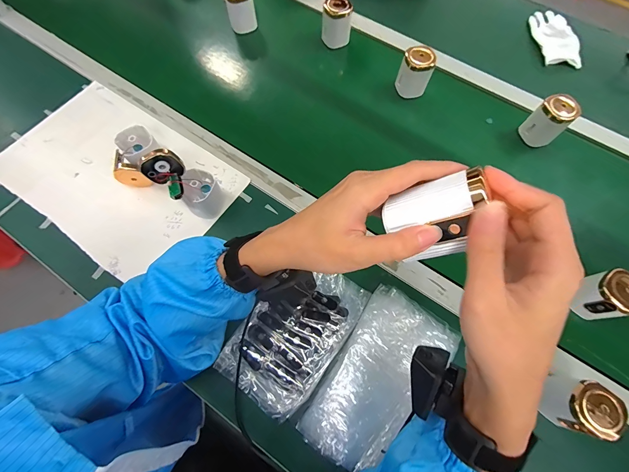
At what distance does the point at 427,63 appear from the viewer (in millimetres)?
548

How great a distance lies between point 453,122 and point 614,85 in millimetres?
363

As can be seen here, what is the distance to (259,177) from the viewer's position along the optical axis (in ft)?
1.75

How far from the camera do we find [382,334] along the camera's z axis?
0.41m

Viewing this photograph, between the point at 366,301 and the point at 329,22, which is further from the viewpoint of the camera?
the point at 329,22

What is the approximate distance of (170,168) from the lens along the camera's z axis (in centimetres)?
43.7

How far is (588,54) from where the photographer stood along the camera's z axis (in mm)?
648

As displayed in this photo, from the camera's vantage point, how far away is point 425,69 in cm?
55.5

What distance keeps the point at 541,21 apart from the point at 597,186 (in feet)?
1.38

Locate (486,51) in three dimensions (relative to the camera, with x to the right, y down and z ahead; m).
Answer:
(0.396, -0.425, 0.686)

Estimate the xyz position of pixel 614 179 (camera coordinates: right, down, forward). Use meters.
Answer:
(0.540, -0.101, 0.536)

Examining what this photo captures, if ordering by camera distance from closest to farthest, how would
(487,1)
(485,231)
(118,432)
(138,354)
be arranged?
(485,231), (118,432), (138,354), (487,1)

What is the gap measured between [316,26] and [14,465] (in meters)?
0.81

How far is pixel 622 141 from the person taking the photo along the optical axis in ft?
1.87

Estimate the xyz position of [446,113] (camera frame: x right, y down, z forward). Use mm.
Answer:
(268, -248, 606)

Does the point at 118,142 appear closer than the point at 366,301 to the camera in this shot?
No

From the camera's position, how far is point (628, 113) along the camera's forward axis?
0.61 m

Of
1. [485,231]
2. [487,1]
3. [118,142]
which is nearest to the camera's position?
[485,231]

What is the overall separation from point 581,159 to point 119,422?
803 millimetres

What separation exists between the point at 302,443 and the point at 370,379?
11.9 centimetres

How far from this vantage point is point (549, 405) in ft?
1.29

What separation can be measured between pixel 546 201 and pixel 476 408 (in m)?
0.16
